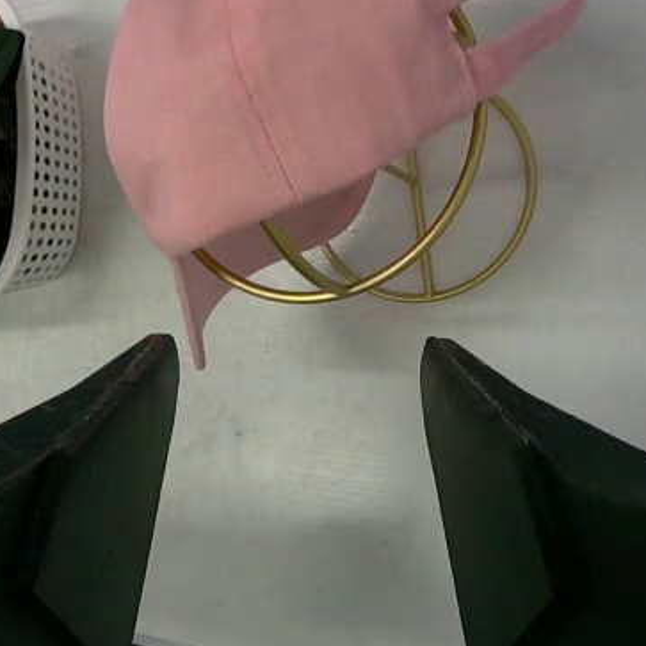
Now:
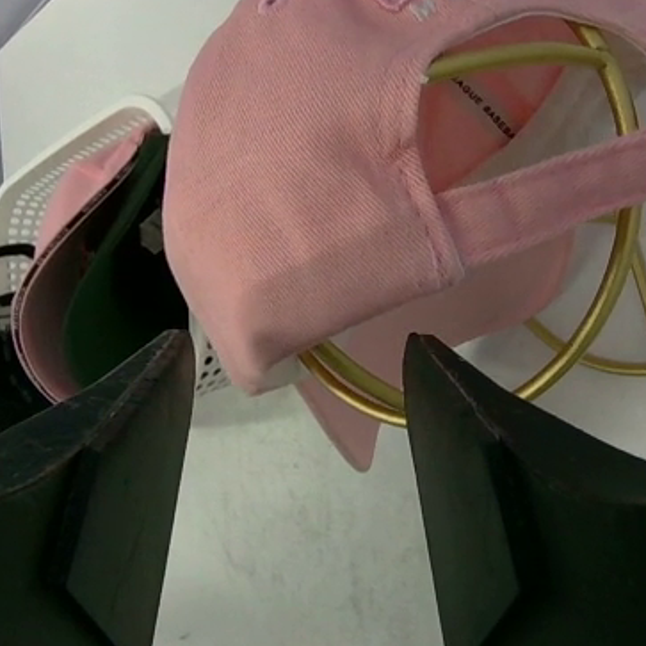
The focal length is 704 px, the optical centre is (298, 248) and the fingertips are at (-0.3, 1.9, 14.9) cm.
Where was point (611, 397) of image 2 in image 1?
[383, 317]
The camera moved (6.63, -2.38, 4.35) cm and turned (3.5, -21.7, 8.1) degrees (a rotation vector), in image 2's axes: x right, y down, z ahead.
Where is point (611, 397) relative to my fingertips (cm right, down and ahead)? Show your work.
Same point in image 1: (383, 317)
Lens distortion: small
Without the rotation = (383, 317) rotated by (-3.5, 21.7, -8.1) degrees = (697, 338)
Parallax in x = 697 - 611 = 86 px
Pixels from centre = 697 - 298 = 399 px
Depth = (focal length * move right - pixels from centre * move ahead) / parallax = (704 * 6.63 - 399 * 4.35) / 86 = (4667.52 - 1735.65) / 86 = 2931.87 / 86 = 34.1 cm
Right of the camera ~ 15.3 cm
Down from the camera ~ 7.3 cm
Offset = (right, down, depth) - fingertips = (15.3, 7.3, 34.1) - (-0.3, 1.9, 14.9) = (15.6, 5.4, 19.2) cm
Would closing now pinch that exact spot? no
